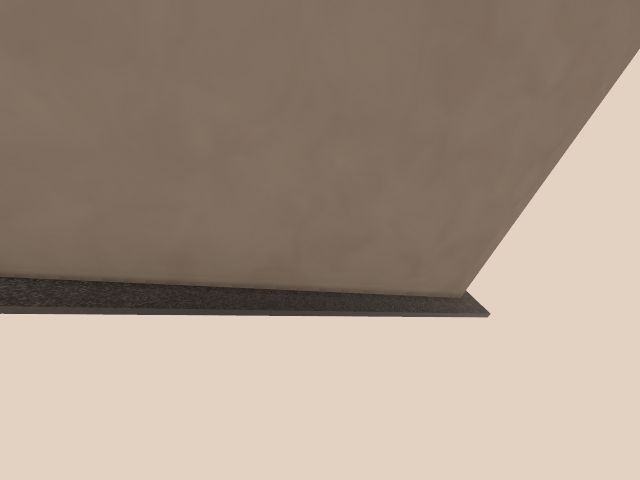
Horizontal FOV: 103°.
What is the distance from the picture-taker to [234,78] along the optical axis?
111.5cm

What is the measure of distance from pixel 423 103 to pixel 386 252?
98.6 centimetres

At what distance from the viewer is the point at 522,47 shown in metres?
1.37

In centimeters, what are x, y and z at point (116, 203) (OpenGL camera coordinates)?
(-100.4, 18.0, -125.4)

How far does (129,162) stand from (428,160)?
1.61 meters

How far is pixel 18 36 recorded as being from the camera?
89.4 centimetres

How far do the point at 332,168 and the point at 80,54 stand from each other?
1.13 metres

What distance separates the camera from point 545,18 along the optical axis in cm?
131.9

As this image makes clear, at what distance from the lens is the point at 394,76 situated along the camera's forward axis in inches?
50.32

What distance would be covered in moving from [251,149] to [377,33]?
31.09 inches

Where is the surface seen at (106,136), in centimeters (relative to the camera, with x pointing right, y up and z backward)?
(-92.8, 45.0, -110.6)

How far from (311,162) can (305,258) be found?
64.9 centimetres

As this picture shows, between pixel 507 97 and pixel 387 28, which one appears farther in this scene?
pixel 507 97

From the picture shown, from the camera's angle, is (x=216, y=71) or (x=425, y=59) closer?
(x=216, y=71)

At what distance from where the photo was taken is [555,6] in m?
1.30

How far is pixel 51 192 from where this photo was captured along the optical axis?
116.1cm

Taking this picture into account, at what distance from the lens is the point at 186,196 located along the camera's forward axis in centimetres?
132.3

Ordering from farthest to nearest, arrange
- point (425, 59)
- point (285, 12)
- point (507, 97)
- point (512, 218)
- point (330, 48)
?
1. point (512, 218)
2. point (507, 97)
3. point (425, 59)
4. point (330, 48)
5. point (285, 12)

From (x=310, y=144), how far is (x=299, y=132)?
84 millimetres

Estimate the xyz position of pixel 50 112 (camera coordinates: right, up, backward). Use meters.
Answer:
(-1.079, 0.511, -1.019)

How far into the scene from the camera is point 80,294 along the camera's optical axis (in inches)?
52.69

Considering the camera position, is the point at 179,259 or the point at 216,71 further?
the point at 179,259

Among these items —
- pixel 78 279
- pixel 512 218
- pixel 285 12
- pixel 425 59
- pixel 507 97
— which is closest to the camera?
pixel 285 12
